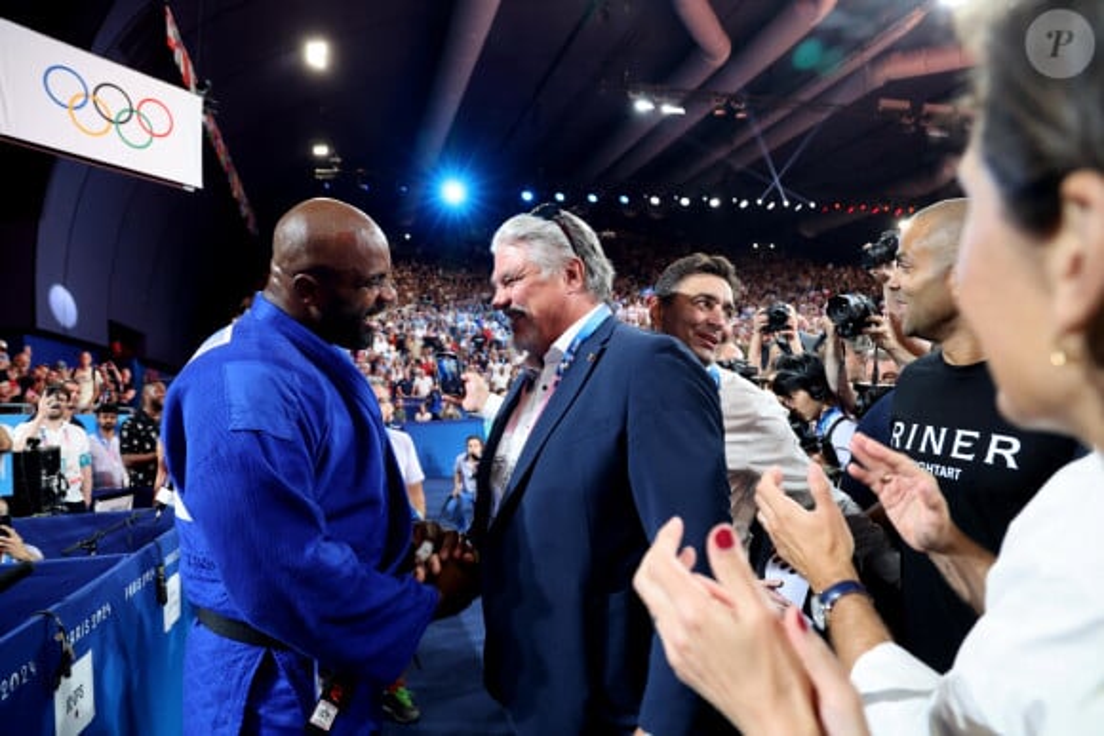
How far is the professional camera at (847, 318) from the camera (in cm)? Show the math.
Endpoints: (825, 311), (875, 311)
True size ≈ 25.8 cm
Size in the image = 875 − 825 = 50 px
Focal length ≈ 640 px
Depth = focal length × true size / size in the image = 640 × 25.8 / 50 = 330.2 cm
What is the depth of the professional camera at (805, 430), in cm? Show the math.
Endpoints: (791, 411), (816, 453)
True size ≈ 29.7 cm
Size in the image = √((816 − 791)² + (453 − 411)²) = 49 px
Depth = focal length × true size / size in the image = 640 × 29.7 / 49 = 387.9 cm
